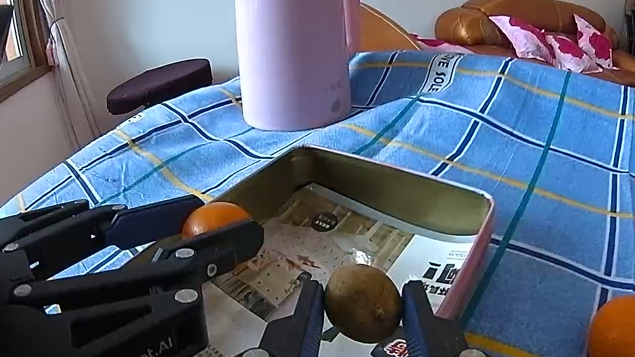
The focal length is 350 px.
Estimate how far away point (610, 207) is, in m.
0.238
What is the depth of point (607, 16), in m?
2.686
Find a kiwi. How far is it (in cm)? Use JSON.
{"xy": [363, 305], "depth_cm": 10.7}
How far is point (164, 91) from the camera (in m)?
1.463
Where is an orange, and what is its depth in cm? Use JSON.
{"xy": [217, 215], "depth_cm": 15.6}
